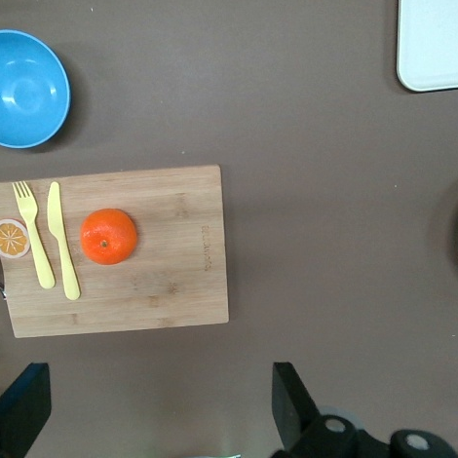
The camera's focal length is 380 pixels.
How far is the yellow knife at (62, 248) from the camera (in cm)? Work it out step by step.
Actual size ≈ 16.7 cm
Endpoints: (50, 187), (72, 299)
Apparent size = √((72 − 50)² + (299 − 187)²) = 114 px
Depth = focal length × actual size / apparent size = 380 × 16.7 / 114 = 55.7 cm
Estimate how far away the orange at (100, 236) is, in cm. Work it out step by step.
Actual size ≈ 7.3 cm
Endpoints: (80, 236), (136, 236)
Apparent size = 136 − 80 = 56 px
Depth = focal length × actual size / apparent size = 380 × 7.3 / 56 = 49.5 cm
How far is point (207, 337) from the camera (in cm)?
59.2
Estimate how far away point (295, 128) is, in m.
0.517
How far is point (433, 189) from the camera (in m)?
0.539
